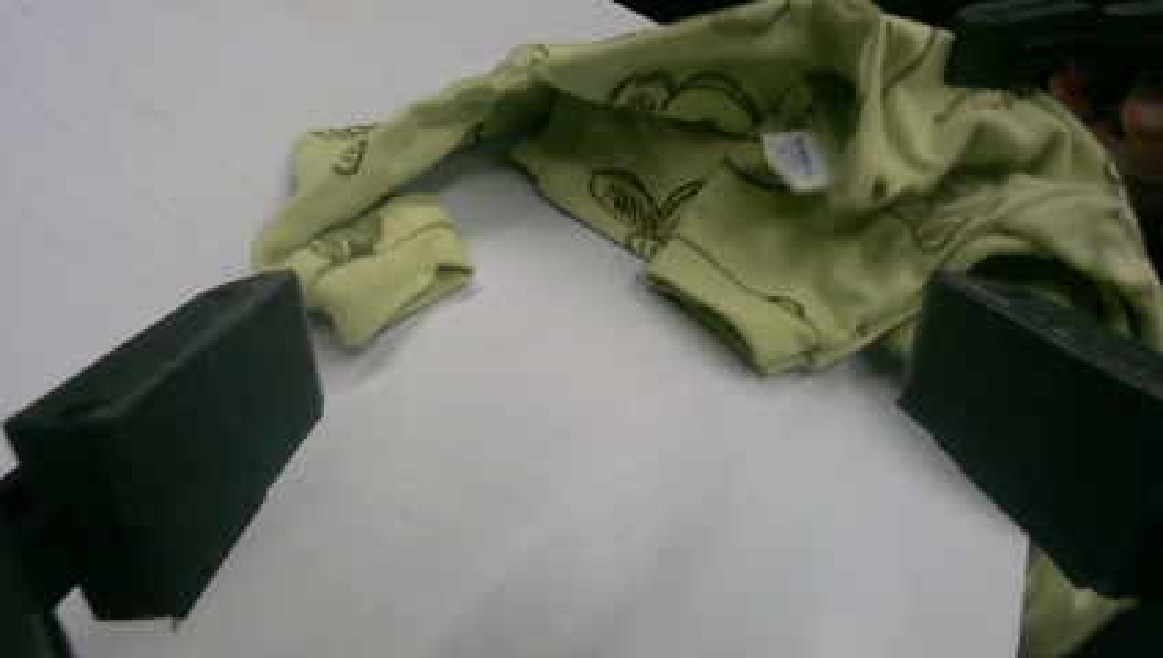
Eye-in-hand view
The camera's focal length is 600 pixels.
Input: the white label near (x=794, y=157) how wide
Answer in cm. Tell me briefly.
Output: The real-world width of the white label near (x=794, y=157) is close to 2.1 centimetres.
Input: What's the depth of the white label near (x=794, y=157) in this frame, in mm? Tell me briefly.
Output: The estimated depth of the white label near (x=794, y=157) from the camera is 216 millimetres.
